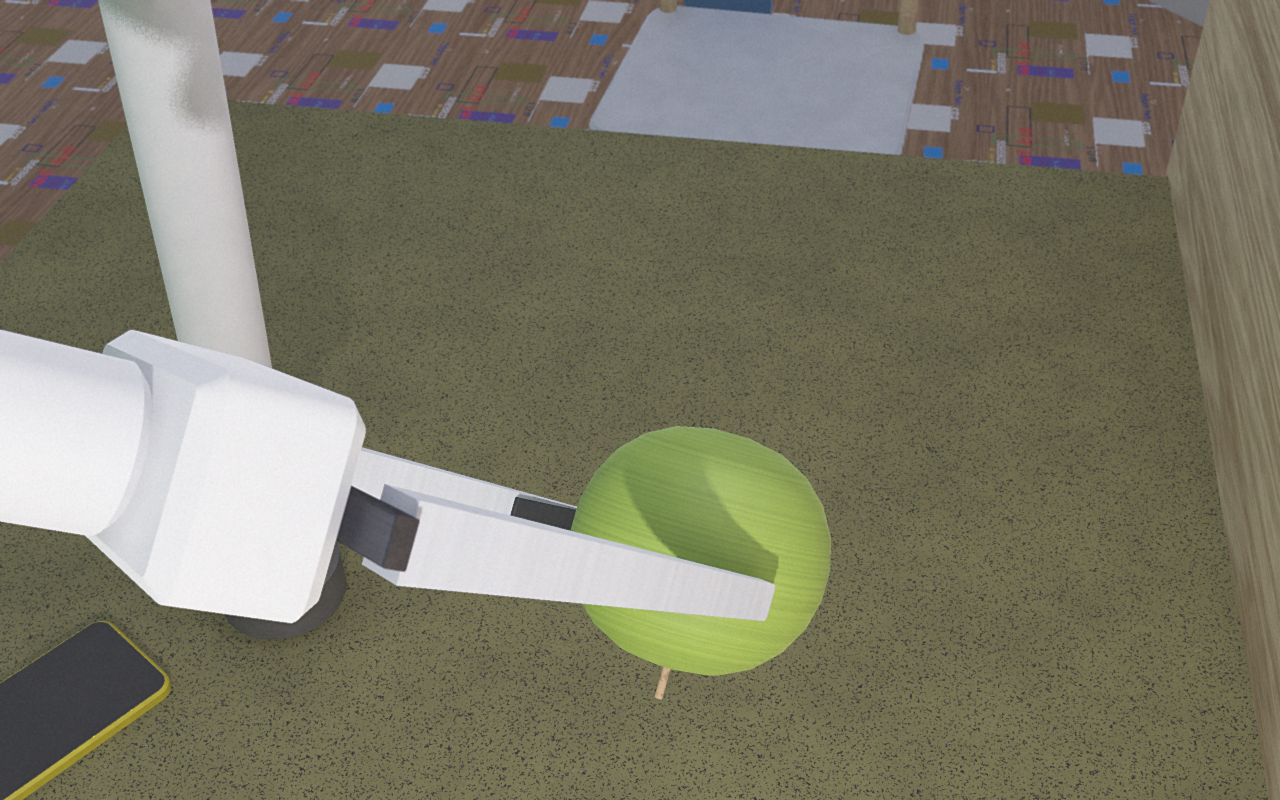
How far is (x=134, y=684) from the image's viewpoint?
0.794m

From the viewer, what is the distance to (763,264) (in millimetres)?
1103

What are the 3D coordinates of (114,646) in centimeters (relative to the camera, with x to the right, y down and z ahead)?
(-30.2, 14.2, 81.5)

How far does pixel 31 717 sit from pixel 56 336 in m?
0.366

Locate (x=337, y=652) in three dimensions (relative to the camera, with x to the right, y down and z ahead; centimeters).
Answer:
(-17.5, 14.6, 81.9)

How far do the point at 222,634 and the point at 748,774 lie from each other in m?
0.319

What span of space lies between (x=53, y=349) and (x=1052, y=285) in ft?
2.923

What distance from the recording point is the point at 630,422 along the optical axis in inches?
38.01

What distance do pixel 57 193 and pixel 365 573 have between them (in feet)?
7.151

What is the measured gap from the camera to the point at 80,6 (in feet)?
11.119

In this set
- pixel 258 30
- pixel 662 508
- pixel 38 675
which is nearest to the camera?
pixel 662 508

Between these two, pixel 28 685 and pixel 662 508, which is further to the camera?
pixel 28 685

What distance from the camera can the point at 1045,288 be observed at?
107.2 centimetres

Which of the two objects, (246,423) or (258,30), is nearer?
(246,423)

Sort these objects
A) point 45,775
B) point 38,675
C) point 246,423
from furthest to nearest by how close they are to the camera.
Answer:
point 38,675 > point 45,775 > point 246,423

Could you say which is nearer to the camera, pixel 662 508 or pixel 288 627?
pixel 662 508

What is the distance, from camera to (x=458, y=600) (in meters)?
0.847

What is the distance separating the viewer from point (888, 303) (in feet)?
3.484

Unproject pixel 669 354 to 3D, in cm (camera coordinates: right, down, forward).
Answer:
(2.1, -3.3, 102.1)

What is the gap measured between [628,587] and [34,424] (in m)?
0.138

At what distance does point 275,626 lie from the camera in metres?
0.814

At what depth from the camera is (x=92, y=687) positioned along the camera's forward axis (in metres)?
0.793
